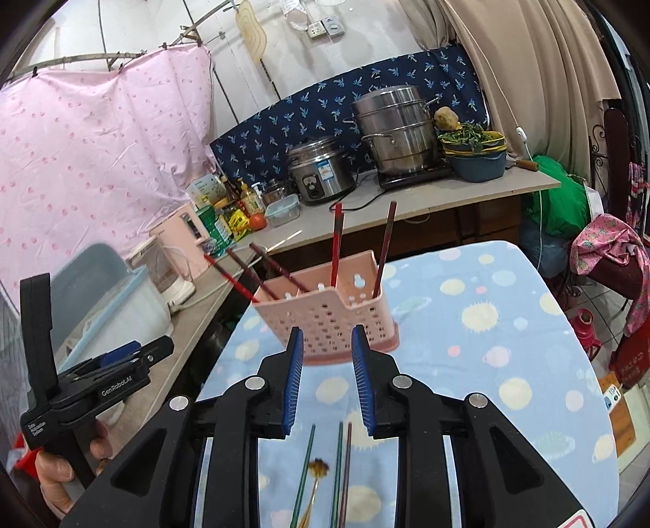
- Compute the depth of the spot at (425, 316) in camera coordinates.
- The spot at (425, 316) is at a depth of 39.1 centimeters.
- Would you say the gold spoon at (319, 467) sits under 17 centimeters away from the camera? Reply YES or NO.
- NO
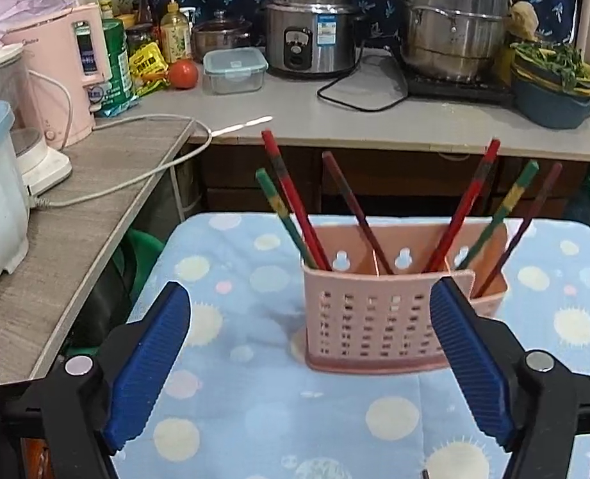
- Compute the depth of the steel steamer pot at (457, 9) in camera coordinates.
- The steel steamer pot at (457, 9) is at a depth of 69.2 centimeters.
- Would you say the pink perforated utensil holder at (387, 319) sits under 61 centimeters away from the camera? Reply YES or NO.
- YES
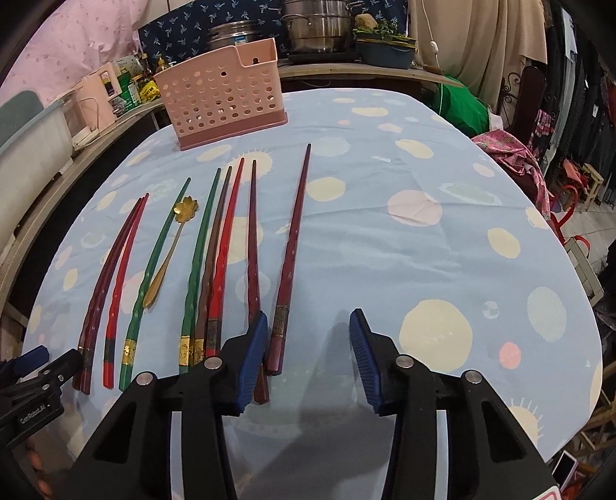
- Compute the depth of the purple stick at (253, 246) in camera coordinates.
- The purple stick at (253, 246) is at a depth of 17.1 centimeters.
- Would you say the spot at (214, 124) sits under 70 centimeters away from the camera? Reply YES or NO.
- YES
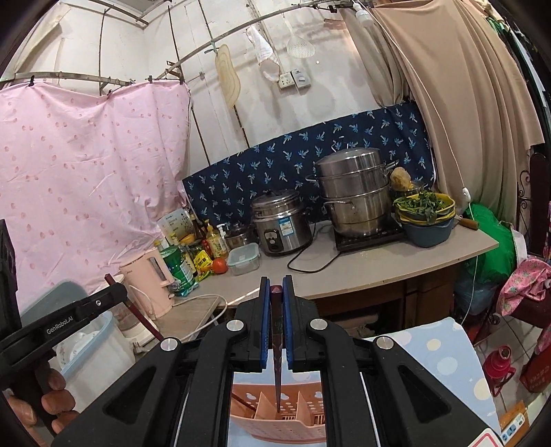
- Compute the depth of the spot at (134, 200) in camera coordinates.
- The spot at (134, 200) is at a depth of 88.5 centimeters.
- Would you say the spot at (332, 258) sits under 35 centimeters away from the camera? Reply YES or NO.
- NO
